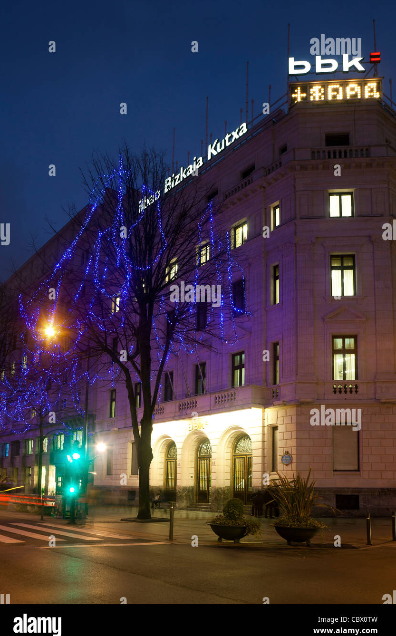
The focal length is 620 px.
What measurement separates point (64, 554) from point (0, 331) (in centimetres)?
3733

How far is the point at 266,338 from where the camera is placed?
1250 inches

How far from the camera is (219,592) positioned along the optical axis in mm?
9026

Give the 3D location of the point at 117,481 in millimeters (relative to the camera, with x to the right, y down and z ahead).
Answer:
(-5759, 11668, 44285)

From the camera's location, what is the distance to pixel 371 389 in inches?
1124

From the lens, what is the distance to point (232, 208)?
118ft

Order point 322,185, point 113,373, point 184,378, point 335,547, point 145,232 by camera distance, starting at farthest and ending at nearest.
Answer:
1. point 113,373
2. point 184,378
3. point 322,185
4. point 145,232
5. point 335,547

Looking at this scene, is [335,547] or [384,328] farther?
[384,328]

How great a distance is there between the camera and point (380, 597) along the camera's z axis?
357 inches

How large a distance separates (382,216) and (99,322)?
15.1 m

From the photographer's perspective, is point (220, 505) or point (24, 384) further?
point (24, 384)

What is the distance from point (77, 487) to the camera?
23.8m

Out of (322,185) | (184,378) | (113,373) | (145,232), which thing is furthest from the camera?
(113,373)

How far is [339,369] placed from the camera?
29.4 metres

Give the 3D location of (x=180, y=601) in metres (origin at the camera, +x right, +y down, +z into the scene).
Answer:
(-0.24, 3.82, 8.39)

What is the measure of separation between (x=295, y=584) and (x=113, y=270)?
22.9m

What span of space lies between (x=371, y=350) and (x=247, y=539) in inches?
561

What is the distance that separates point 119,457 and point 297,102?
26.8 metres

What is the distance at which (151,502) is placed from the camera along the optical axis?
3680cm

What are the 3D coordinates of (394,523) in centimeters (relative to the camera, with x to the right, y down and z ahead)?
(584, 612, 1852)

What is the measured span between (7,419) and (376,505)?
183ft

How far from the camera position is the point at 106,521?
82.2ft

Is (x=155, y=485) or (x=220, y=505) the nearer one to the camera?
(x=220, y=505)
